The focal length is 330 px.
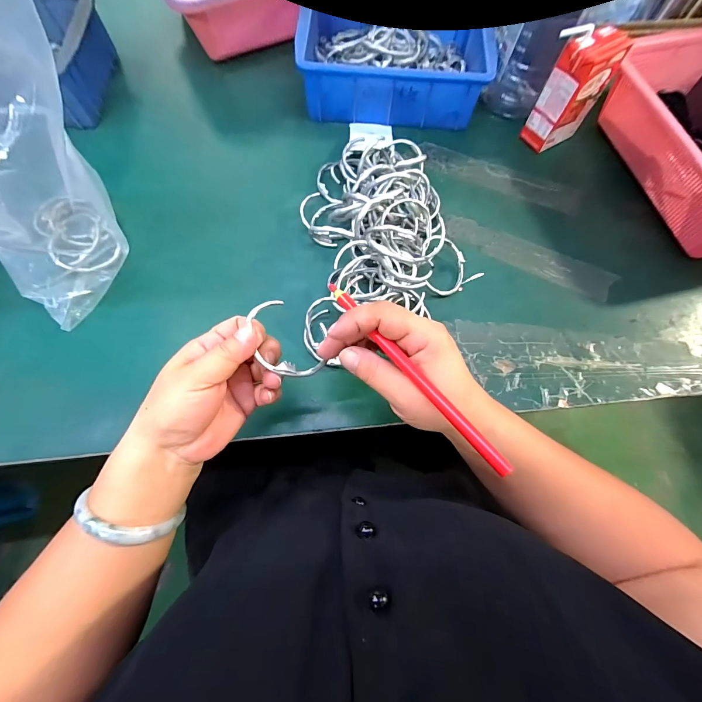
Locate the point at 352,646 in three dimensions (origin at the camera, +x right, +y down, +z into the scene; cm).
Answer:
(0.1, 12.5, 13.8)

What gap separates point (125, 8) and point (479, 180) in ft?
2.05

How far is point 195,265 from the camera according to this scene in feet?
1.23

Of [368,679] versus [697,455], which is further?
[697,455]

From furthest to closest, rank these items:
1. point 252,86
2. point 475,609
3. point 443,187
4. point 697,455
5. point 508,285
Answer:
point 697,455
point 252,86
point 443,187
point 508,285
point 475,609

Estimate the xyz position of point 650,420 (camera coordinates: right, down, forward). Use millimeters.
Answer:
(932, 215, 1020)

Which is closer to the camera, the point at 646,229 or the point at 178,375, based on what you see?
the point at 178,375

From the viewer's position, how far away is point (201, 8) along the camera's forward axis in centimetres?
41.1

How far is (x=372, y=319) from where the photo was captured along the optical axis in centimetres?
20.8

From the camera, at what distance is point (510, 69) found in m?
0.43

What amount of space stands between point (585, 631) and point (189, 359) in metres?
0.26

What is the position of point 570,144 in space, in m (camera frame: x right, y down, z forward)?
(0.300, -0.283, 0.449)

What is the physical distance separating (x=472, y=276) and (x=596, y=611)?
304mm

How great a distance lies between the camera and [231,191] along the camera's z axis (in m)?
0.42

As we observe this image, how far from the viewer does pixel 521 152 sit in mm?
441

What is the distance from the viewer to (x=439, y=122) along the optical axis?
0.44 meters

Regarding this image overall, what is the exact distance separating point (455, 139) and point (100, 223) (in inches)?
18.09

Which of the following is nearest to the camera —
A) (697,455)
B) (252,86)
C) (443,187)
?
(443,187)

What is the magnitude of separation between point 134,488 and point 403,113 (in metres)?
0.51

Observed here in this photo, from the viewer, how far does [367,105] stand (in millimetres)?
427

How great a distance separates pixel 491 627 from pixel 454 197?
423 millimetres

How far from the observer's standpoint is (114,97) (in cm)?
45.7

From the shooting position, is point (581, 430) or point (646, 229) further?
point (581, 430)
